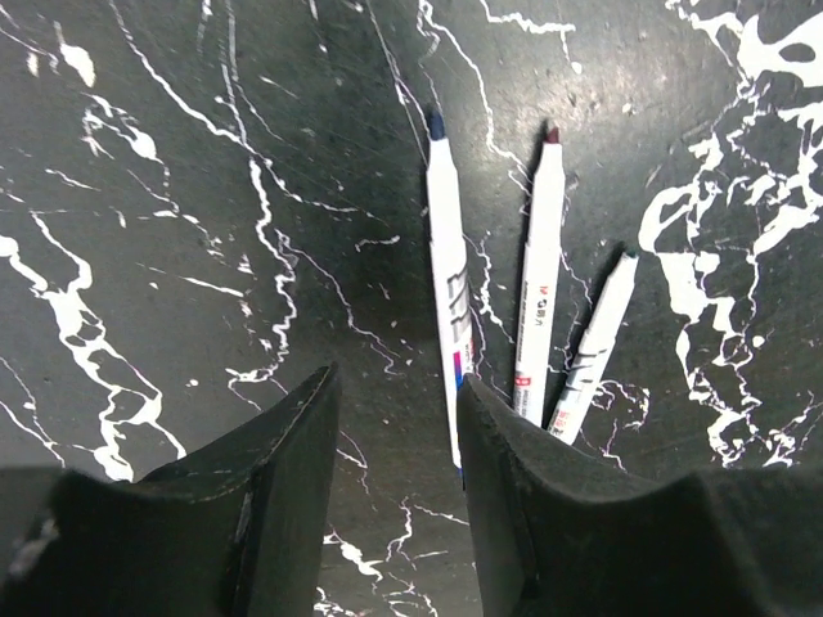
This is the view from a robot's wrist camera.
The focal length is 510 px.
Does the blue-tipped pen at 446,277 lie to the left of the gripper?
no
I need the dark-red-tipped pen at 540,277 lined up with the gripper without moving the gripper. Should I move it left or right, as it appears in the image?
left
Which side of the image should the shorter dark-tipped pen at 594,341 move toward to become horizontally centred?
left
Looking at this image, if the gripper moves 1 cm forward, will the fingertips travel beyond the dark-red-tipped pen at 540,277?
no
